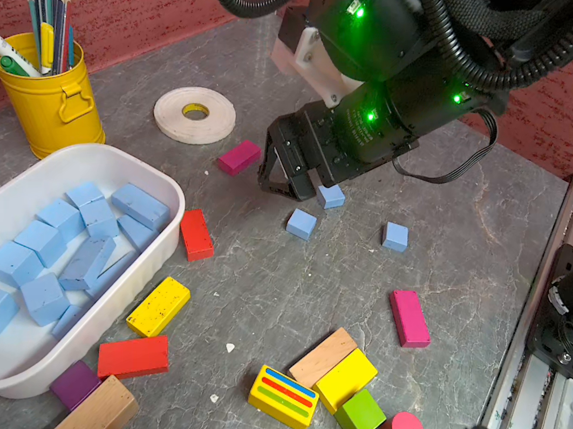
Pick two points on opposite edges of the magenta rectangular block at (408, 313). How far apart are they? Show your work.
True size ~ 6.2 cm
Endpoints: (403, 290), (416, 347)
Apparent size = sqrt((416 - 403)**2 + (347 - 290)**2) = 58 px
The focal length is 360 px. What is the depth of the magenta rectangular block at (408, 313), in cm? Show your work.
Distance from the camera = focal length * true size / apparent size = 360 * 6.2 / 58 = 38.5 cm
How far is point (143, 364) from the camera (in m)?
0.335
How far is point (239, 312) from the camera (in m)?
0.394
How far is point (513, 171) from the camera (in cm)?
62.4
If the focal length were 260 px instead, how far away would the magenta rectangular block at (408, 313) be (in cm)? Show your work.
Distance from the camera = focal length * true size / apparent size = 260 * 6.2 / 58 = 27.8 cm
